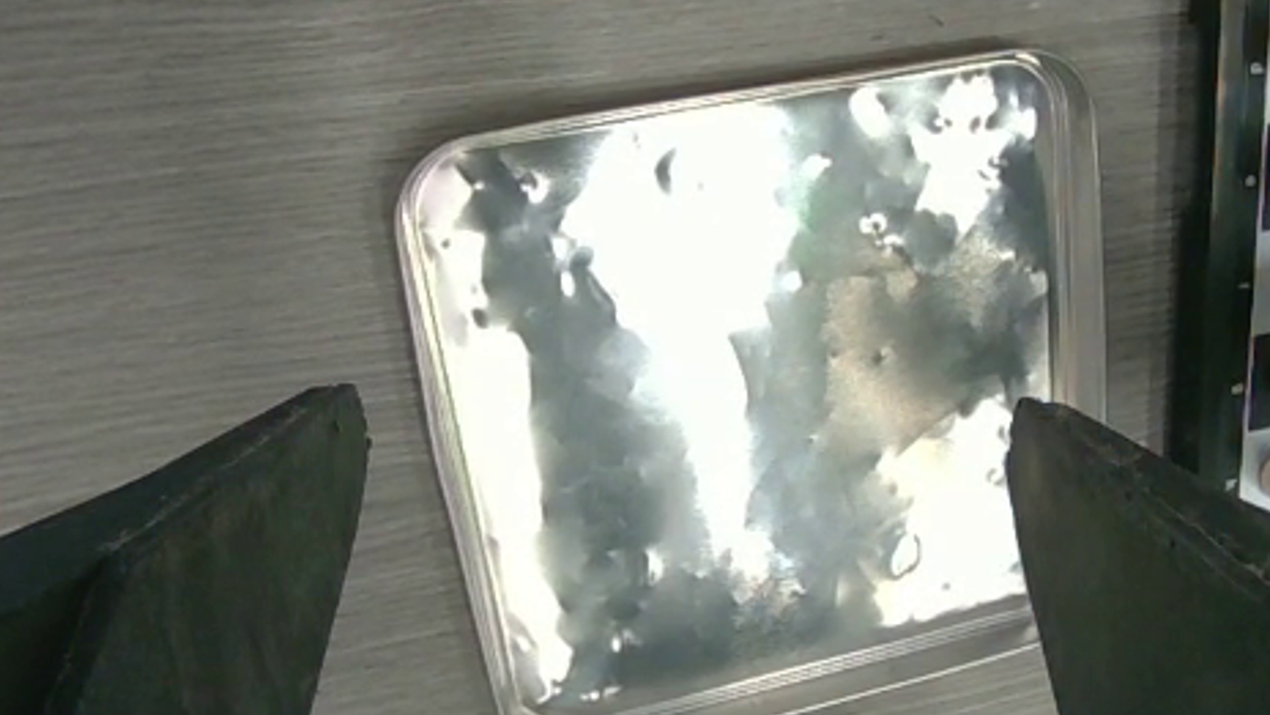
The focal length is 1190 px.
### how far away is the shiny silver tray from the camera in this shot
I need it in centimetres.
32.0 cm

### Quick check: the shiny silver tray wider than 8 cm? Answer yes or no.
yes

